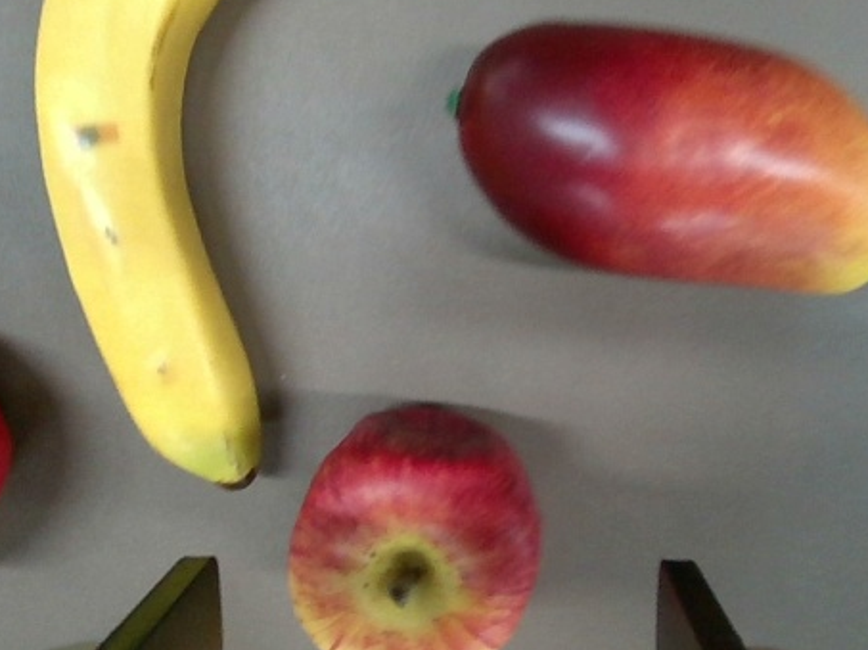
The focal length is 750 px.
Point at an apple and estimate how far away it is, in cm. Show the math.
Pixel: (412, 562)
Opposite edges: (303, 502), (529, 593)
Apparent span = √((529 - 303)² + (593 - 502)²) = 244 px
Real span ≈ 6.1 cm
Depth = focal length · real span / apparent span = 750 · 6.1 / 244 = 18.8 cm
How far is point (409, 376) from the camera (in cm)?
23.9
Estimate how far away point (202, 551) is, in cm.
24.8
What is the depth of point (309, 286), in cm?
23.6
